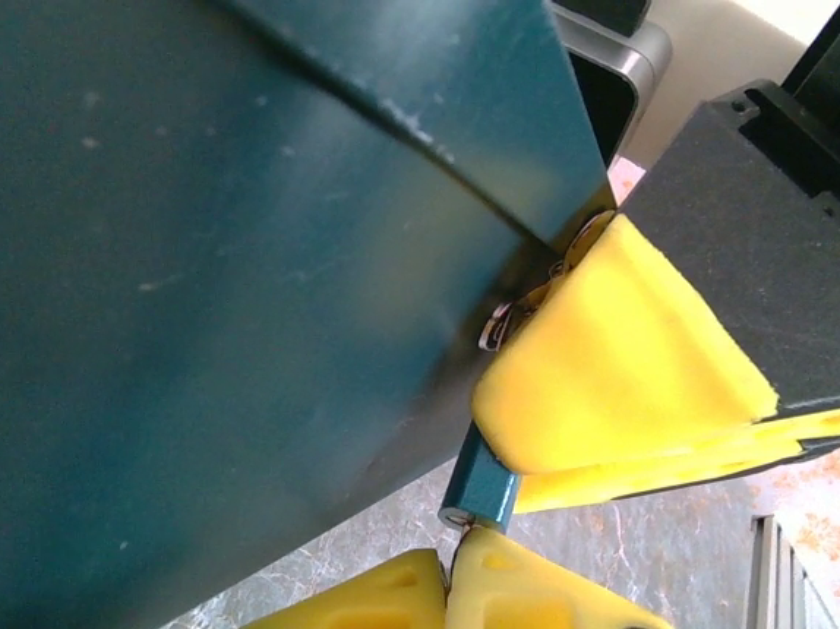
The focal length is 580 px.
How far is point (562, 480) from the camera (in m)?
0.096
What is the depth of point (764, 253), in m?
0.088
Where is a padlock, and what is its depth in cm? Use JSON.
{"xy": [473, 493], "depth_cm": 9.4}
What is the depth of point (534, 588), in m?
0.074
